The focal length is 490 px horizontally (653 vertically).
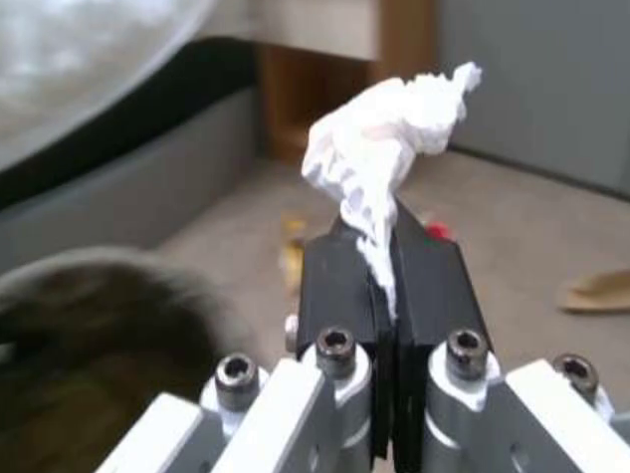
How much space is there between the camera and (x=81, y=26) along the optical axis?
903 millimetres

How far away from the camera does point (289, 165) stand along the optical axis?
145.3 cm

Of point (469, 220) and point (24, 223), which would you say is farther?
point (469, 220)

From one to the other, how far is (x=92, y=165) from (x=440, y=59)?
928 mm

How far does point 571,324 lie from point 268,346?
0.580 metres

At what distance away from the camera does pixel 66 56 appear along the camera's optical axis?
898 millimetres

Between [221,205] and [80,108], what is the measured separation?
42.9 centimetres

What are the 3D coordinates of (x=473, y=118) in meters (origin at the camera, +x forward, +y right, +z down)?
(1.366, 0.450, -0.251)

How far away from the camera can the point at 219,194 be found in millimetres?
1337

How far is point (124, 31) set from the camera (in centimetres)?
96.6

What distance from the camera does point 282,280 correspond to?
107.0cm

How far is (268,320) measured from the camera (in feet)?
3.231

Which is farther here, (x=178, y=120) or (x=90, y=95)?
(x=178, y=120)

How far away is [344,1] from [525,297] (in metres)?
0.632

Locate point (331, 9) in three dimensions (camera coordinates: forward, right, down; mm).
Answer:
(1148, 40, -404)

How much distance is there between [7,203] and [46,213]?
0.218 feet

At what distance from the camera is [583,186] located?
1.239 m

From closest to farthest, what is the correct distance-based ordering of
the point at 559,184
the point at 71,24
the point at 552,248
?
1. the point at 71,24
2. the point at 552,248
3. the point at 559,184

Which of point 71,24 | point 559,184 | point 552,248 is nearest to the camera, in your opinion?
point 71,24

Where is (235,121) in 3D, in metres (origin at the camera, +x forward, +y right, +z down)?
(1.337, -0.218, -0.235)

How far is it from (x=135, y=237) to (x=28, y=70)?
0.367 meters

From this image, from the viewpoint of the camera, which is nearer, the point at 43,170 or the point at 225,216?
the point at 43,170

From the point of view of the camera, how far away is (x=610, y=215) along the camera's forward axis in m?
1.144
